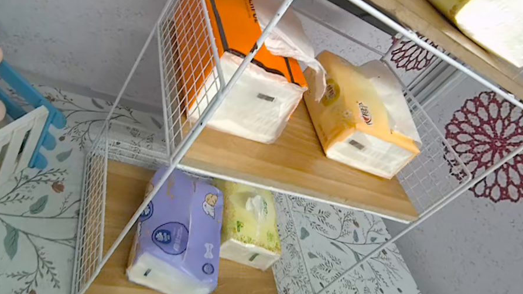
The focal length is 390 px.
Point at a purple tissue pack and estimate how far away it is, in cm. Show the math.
Location: (173, 253)
Opposite edges: (137, 225), (220, 245)
Apparent size = sqrt((220 - 137)^2 + (245 - 225)^2) = 85 px
Real size: about 10.8 cm
Distance = focal length * real size / apparent size = 390 * 10.8 / 85 = 49.6 cm
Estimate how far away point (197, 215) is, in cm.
51.7
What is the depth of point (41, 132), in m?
0.48
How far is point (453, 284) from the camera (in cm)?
78.5
